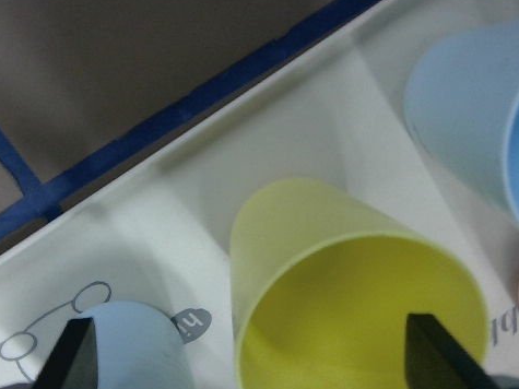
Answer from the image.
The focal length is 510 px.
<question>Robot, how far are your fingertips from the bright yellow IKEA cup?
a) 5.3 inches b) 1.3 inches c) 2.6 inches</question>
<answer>c</answer>
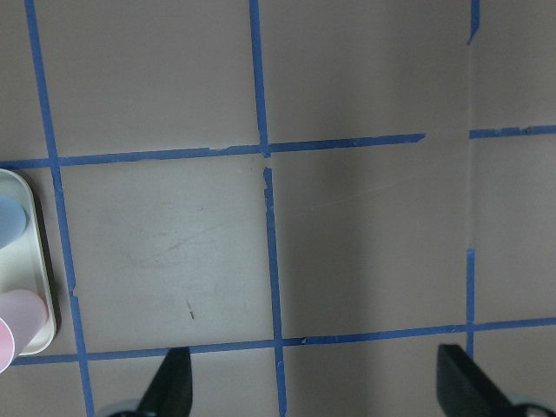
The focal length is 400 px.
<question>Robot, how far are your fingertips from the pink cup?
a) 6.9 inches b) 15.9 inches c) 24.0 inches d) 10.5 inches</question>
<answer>b</answer>
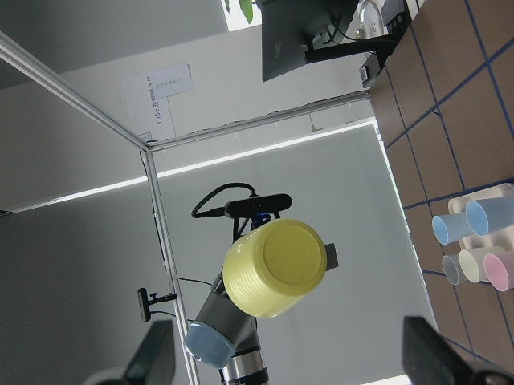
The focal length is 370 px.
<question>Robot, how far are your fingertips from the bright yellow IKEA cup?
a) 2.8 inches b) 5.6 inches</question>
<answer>b</answer>
